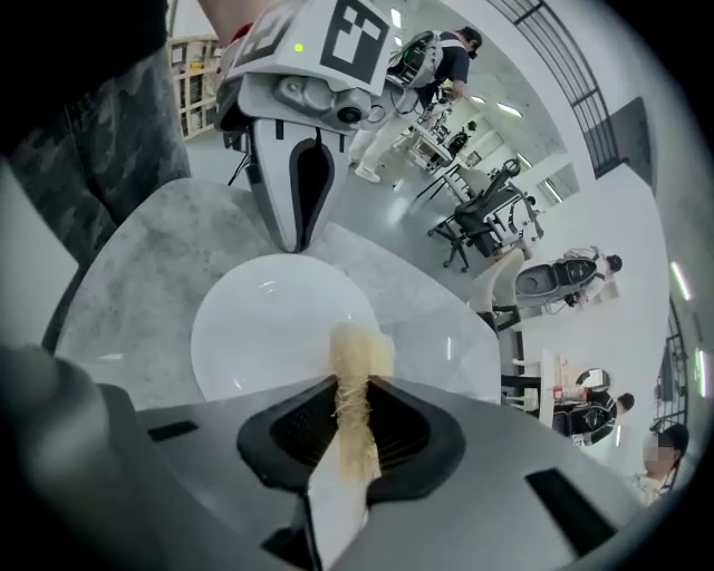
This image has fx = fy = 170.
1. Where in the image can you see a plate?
<256, 335>
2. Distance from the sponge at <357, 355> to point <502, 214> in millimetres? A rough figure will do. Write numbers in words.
Three thousand two hundred twenty-three millimetres
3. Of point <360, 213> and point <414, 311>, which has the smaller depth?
Point <414, 311>
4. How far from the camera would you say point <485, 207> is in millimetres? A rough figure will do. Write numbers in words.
One thousand four hundred thirty millimetres
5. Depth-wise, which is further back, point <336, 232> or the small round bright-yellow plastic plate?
No small round bright-yellow plastic plate visible
